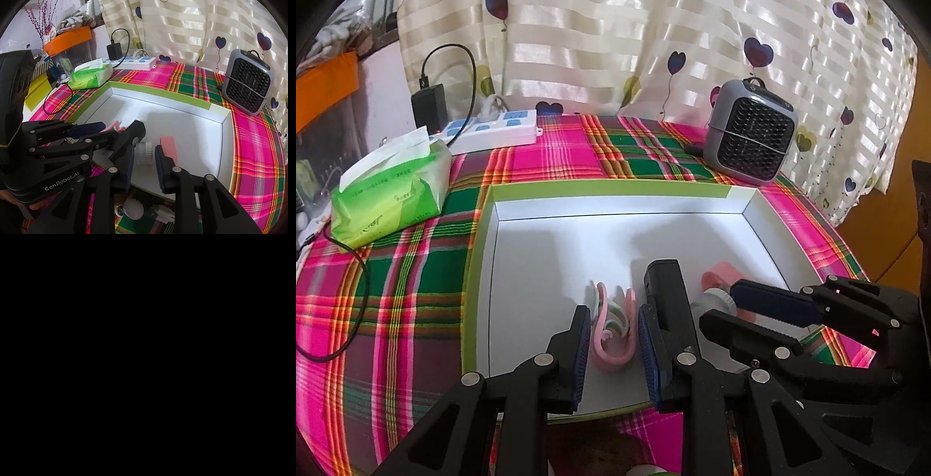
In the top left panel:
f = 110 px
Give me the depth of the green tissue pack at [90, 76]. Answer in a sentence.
In this image, the depth of the green tissue pack at [90, 76] is roughly 10.6 inches.

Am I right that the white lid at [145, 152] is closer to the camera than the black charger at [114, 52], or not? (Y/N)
Y

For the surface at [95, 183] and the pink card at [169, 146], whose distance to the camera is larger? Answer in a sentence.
As for the surface at [95, 183] and the pink card at [169, 146], the farther away is the pink card at [169, 146].

